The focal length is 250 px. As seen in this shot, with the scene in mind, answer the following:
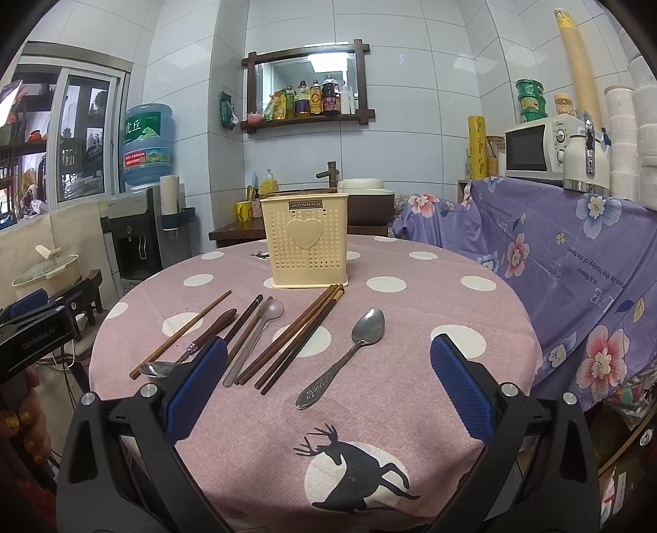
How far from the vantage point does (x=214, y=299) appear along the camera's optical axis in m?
0.399

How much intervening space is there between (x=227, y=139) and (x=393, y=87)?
98.0 centimetres

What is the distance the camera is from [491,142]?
100.0cm

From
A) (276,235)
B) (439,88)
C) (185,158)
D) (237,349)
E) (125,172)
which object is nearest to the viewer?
(237,349)

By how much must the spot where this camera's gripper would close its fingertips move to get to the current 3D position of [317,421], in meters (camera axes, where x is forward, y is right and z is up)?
(0.044, -0.010, -0.088)

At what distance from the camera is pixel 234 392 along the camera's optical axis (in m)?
0.203

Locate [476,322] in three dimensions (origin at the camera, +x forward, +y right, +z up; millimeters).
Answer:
(287, 195, -77)

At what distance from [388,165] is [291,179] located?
56.5cm

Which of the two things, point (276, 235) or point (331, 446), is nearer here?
point (331, 446)

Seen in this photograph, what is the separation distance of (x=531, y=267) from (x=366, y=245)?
0.532 meters

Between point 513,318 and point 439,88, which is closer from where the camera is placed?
point 513,318

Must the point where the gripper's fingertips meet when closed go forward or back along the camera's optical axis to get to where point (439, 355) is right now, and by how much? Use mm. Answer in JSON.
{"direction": "back", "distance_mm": 30}

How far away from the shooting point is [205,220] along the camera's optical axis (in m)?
1.110

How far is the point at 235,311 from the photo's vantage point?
13.31 inches

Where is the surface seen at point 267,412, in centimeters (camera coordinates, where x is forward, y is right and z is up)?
(18.2, -5.1, -12.5)

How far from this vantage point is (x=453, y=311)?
322mm

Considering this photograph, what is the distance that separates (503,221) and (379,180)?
1.741 ft

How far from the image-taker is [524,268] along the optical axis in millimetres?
628

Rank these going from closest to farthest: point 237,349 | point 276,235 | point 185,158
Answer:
point 237,349
point 276,235
point 185,158

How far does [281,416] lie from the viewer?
0.583ft

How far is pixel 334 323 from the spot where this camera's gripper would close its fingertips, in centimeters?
19.5

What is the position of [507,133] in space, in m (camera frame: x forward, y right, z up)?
(0.822, 0.821, 0.603)

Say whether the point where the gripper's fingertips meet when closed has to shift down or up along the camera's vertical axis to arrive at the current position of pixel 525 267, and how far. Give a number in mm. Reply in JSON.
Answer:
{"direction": "up", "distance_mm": 29}

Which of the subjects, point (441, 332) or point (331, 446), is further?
point (441, 332)

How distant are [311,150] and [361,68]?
59.3 cm

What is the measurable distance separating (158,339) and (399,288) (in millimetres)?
381

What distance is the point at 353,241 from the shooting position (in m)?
0.737
